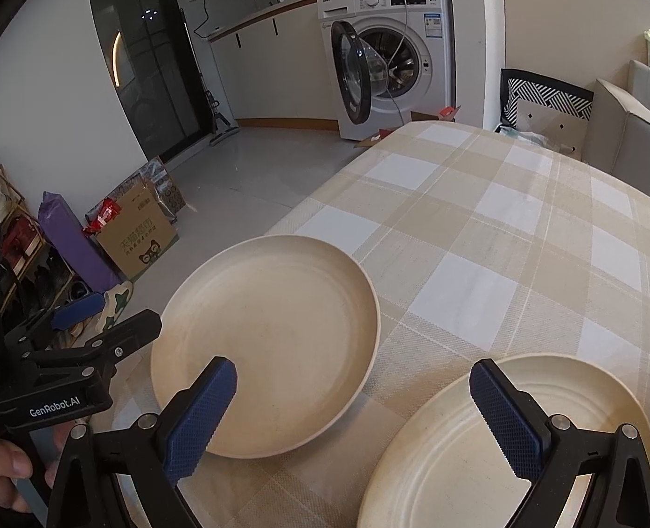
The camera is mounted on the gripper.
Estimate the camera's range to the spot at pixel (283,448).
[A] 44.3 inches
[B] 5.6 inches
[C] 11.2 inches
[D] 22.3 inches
B
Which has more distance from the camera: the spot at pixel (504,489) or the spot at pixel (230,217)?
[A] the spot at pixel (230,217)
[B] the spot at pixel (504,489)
A
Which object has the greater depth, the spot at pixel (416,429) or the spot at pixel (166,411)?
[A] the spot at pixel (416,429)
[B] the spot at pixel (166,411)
A
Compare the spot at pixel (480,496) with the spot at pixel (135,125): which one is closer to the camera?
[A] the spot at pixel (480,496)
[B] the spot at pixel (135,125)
A
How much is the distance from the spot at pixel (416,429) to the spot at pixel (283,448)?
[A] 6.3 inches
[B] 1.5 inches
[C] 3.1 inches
C
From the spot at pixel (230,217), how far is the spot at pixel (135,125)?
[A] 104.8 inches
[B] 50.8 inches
B
